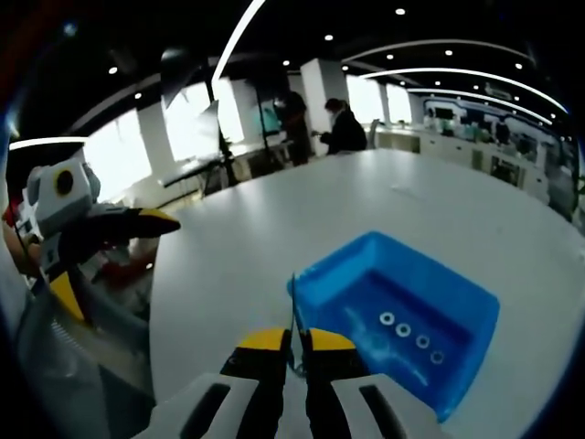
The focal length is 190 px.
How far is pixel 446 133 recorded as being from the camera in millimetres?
3465

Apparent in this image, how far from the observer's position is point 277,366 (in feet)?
0.205

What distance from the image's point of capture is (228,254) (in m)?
0.315

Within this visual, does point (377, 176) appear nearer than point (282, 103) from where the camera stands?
Yes

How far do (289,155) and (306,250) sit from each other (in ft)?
8.152

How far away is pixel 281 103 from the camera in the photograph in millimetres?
2019

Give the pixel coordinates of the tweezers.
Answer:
[292,305]

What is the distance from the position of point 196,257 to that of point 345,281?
0.266 metres

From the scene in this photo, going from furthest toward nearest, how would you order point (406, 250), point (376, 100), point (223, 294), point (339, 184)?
point (376, 100) → point (339, 184) → point (223, 294) → point (406, 250)

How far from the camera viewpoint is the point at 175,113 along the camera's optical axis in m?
2.958

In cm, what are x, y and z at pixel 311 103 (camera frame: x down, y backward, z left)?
(-285.6, -354.4, -35.2)

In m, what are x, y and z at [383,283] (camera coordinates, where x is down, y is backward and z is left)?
(0.057, -0.204, -0.103)

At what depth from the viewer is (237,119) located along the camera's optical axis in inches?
143.45

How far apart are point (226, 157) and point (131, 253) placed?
0.685 metres

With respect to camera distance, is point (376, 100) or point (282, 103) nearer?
point (282, 103)

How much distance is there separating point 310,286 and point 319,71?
423.0 cm

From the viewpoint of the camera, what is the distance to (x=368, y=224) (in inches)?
12.85

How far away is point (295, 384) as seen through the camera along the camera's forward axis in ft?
0.427
